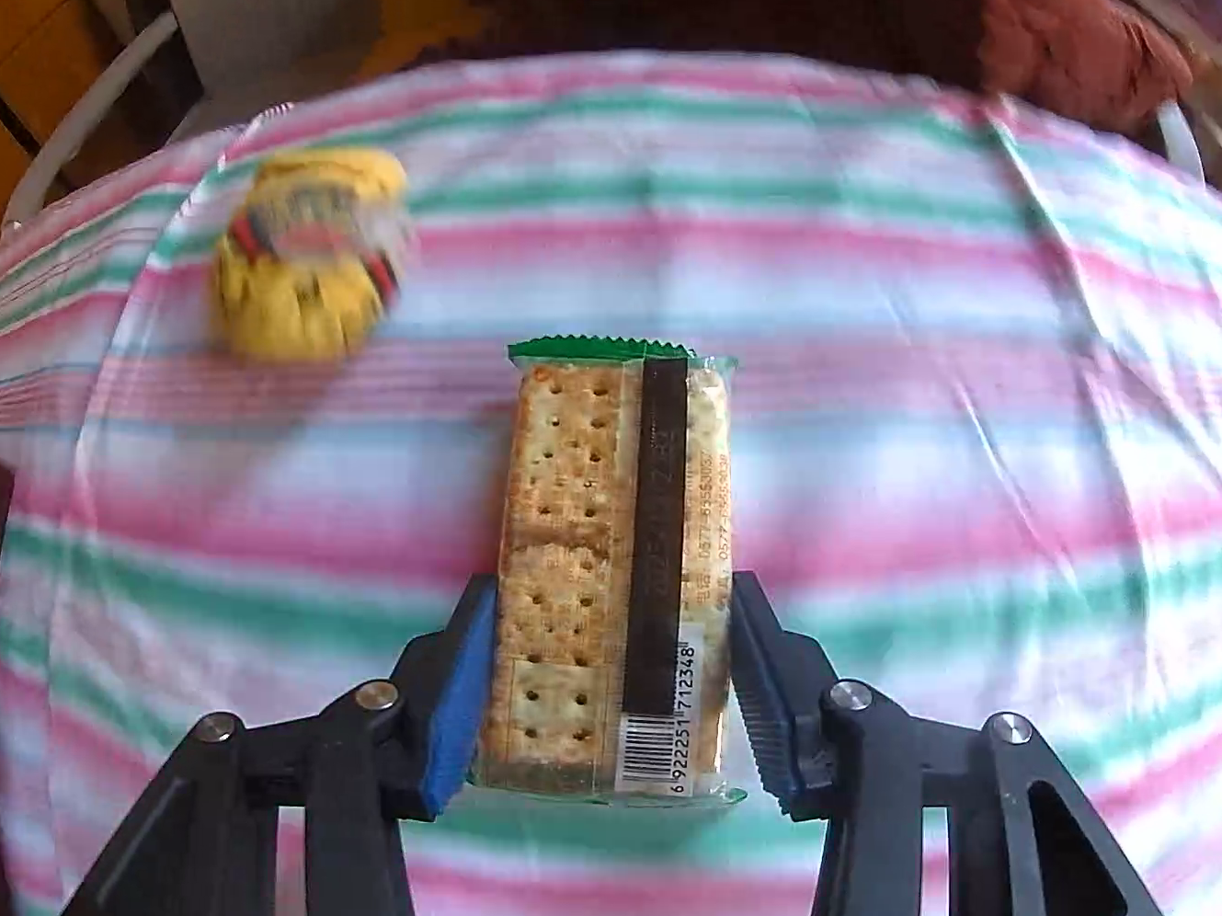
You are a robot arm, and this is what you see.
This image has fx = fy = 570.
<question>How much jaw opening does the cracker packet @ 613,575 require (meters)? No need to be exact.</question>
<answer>0.05</answer>
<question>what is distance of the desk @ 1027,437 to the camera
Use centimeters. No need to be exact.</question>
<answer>13</answer>
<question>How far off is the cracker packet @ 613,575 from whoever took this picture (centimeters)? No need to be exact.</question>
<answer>11</answer>
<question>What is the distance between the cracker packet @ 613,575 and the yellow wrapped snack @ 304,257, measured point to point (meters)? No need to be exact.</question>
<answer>0.10</answer>
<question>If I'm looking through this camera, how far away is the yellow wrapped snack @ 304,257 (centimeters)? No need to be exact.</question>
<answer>12</answer>
